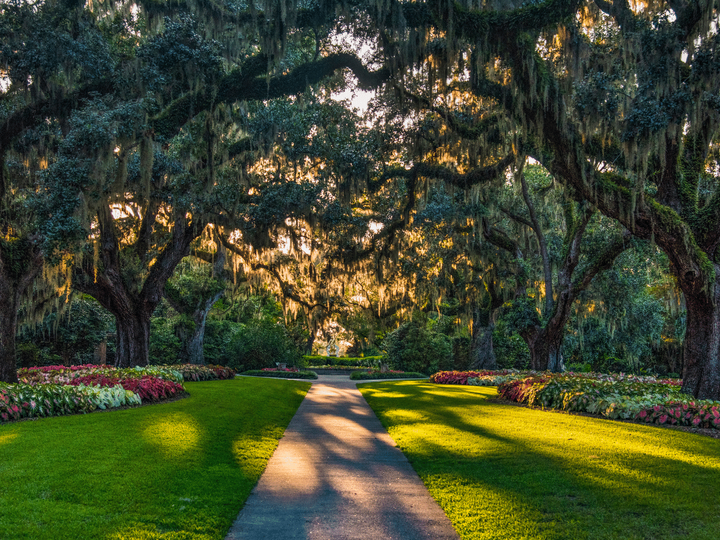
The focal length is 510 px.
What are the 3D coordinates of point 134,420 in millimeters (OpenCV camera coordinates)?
(-3732, 2482, 8420)

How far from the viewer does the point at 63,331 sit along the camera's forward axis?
906 inches

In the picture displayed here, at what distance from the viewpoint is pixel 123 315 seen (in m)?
16.4

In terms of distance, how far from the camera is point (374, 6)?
8.95m

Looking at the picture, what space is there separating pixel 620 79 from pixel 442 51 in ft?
10.6

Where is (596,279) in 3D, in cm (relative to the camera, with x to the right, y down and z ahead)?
(870, 36, 1911)

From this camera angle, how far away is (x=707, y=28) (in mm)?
8477

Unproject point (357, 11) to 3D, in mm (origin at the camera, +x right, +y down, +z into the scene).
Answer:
(-52, -4730, 9407)

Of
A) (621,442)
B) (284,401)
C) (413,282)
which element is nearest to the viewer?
(621,442)

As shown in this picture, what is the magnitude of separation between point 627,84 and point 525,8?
2.53 metres

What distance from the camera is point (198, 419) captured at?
350 inches

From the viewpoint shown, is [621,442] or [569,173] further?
[569,173]

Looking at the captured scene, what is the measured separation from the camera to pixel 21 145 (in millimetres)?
12224

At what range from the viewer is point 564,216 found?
1761 cm

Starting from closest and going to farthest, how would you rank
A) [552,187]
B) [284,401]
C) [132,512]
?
1. [132,512]
2. [284,401]
3. [552,187]

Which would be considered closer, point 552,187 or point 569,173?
point 569,173

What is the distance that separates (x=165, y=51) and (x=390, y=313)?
16593 mm

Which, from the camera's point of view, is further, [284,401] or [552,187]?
[552,187]

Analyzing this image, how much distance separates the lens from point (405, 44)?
930 cm

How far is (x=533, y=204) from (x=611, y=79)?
1010cm

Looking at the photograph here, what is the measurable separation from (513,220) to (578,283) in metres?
4.73

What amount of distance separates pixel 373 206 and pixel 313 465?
12267 mm

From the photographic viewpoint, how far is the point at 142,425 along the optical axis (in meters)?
7.84
